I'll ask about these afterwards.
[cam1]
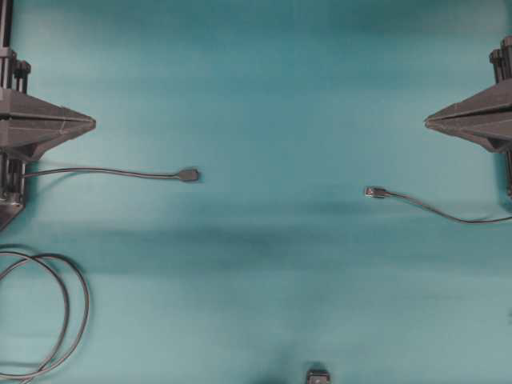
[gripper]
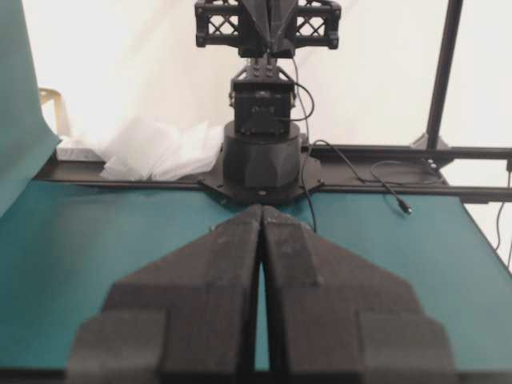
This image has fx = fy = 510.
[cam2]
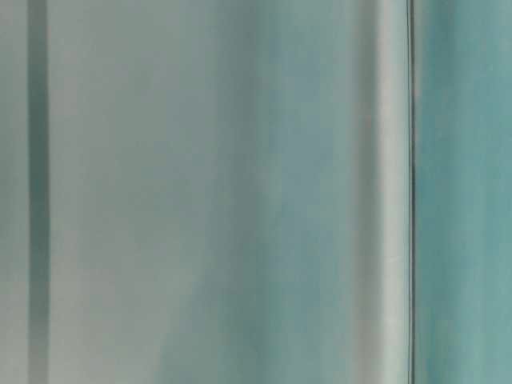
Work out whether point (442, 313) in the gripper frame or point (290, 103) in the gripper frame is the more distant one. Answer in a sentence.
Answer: Point (290, 103) in the gripper frame lies farther out.
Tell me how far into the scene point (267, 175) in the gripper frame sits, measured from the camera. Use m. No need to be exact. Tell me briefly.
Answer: Depth: 0.59 m.
